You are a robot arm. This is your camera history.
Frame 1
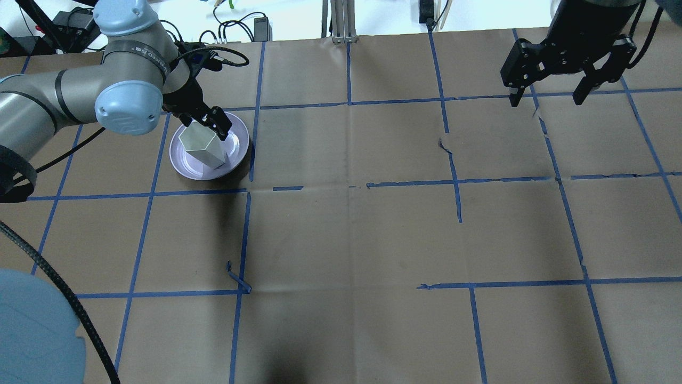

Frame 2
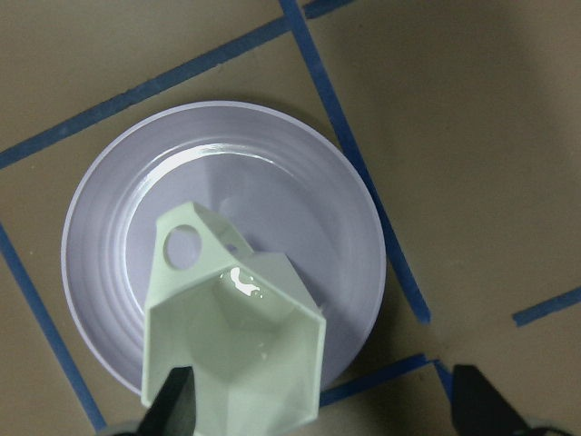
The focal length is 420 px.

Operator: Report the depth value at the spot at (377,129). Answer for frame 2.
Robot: Seen from the camera, the spot at (377,129) lies at a depth of 10.7 inches.
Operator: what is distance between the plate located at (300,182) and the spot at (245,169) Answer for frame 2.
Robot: The spot at (245,169) lies at a distance from the plate located at (300,182) of about 1.4 inches.
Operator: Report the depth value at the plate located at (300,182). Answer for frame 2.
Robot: The z-distance from the camera to the plate located at (300,182) is 10.7 inches.
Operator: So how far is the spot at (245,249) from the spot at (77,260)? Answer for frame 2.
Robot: The direct distance between the spot at (245,249) and the spot at (77,260) works out to 4.2 inches.
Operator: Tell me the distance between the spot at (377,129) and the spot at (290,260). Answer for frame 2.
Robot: The spot at (290,260) lies at a distance from the spot at (377,129) of about 4.0 inches.
